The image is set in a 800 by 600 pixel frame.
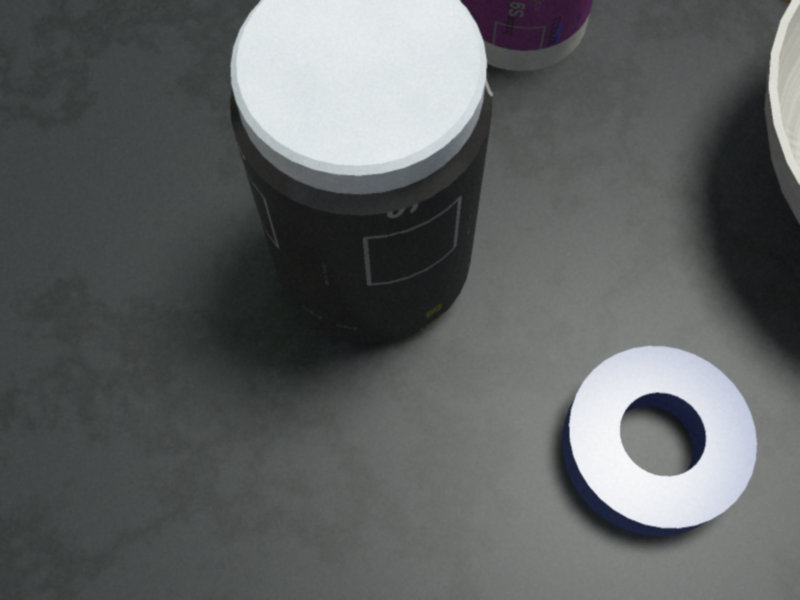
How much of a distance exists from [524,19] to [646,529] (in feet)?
0.69

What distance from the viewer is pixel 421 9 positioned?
29.4 cm

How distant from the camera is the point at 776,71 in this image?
368 millimetres

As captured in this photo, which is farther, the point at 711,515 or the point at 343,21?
the point at 711,515

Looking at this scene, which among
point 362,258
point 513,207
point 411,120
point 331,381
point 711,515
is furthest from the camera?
point 513,207

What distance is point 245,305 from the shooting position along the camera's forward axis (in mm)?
406

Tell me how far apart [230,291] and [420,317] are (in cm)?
8.3

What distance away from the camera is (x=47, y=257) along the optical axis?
415mm

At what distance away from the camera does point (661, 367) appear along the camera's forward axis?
375 mm

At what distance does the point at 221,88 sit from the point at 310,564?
8.42 inches

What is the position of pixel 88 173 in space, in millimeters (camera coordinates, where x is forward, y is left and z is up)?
(430, 135, 55)

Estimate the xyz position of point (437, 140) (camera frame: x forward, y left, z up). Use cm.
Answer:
(27.7, -1.0, 4.5)

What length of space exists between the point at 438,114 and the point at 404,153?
1.6cm

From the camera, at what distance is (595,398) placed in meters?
0.37

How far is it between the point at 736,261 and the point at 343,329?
0.17m

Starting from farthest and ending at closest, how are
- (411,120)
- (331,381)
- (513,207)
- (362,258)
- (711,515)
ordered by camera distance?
(513,207), (331,381), (711,515), (362,258), (411,120)

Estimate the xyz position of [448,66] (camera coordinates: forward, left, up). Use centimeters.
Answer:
(28.6, -1.4, 6.7)

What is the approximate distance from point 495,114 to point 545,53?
0.114ft

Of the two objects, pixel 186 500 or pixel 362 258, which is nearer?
pixel 362 258

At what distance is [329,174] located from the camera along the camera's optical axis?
276mm

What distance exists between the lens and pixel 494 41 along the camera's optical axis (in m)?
0.43

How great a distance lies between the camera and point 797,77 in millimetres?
409

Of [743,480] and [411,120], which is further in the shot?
[743,480]
